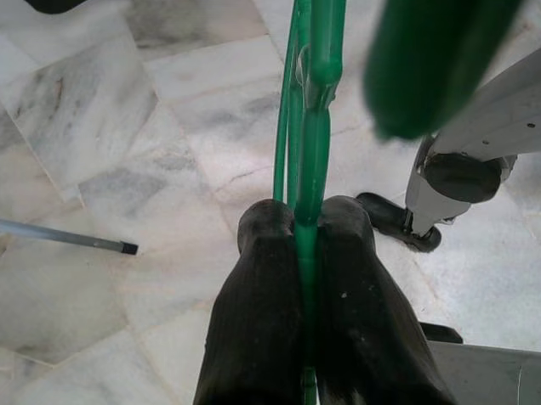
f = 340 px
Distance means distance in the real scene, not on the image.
The estimated distance from the point at (219, 13) to the point at (450, 247) is 769 millimetres.
Of the point at (426, 223) and the point at (97, 38), the one farther from the camera is the point at (97, 38).
From the camera's viewpoint, the closer of the point at (70, 379) and the point at (230, 64) is the point at (70, 379).
The point at (219, 13) is at a depth of 850 millimetres.
The point at (47, 262) appears at a camera distance of 721 millimetres.
